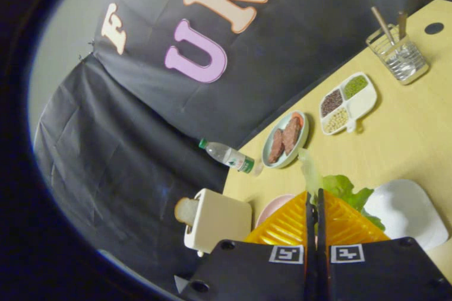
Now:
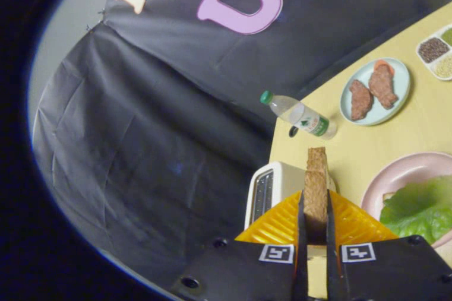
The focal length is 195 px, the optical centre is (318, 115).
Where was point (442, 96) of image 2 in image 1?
[325, 148]
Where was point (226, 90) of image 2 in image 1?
[191, 127]
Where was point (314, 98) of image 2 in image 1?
[255, 141]
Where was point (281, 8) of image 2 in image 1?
[227, 62]
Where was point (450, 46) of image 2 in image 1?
[344, 99]
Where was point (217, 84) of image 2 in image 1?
[184, 122]
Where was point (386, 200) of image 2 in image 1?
hidden
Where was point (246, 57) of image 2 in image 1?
[204, 101]
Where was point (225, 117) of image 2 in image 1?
[190, 151]
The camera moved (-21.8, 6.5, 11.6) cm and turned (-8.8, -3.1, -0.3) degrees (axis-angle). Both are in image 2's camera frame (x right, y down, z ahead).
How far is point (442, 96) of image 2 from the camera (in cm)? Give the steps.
Same point in image 1: (325, 148)
Lens distortion: too large to triangulate
Depth ≈ 34.9 cm
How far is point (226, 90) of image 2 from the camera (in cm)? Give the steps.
Same point in image 1: (191, 127)
Lens distortion: too large to triangulate
Depth ≈ 85.5 cm
